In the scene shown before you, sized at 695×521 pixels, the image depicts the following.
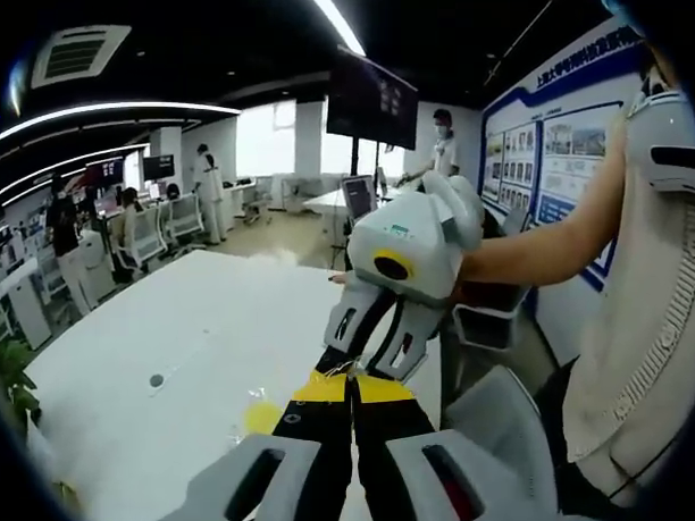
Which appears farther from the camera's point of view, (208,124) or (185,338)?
(208,124)

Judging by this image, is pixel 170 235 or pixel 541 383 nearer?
pixel 541 383

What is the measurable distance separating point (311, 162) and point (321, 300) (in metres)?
4.664

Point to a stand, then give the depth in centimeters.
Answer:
[354,157], 102.7 centimeters

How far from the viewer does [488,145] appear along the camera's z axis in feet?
10.778

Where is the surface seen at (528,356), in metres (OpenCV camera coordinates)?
(1.464, 0.778, 1.422)

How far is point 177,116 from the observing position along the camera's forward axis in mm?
3965

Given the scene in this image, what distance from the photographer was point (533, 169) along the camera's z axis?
185.5 cm

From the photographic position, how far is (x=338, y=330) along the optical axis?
0.180m

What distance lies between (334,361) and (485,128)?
4791 mm

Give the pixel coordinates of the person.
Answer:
(642, 332)

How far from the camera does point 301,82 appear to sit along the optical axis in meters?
3.250

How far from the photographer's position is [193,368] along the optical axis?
440 millimetres

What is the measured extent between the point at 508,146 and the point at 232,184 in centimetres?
491.0

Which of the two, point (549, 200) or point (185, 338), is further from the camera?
point (549, 200)

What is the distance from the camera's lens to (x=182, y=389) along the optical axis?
0.377 meters

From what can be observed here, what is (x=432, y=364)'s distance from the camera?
497mm

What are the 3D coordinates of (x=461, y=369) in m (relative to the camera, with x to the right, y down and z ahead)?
(0.703, 0.671, 1.256)

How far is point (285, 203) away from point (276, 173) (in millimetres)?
770
